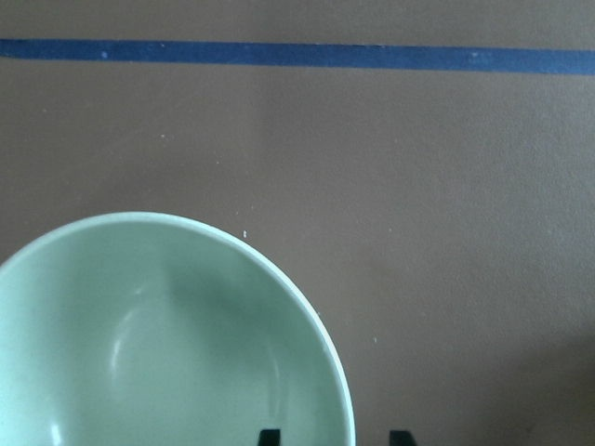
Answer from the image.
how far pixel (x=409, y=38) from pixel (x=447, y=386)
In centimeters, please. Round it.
15
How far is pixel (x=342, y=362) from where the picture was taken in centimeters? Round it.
18
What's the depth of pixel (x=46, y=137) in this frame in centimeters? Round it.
20
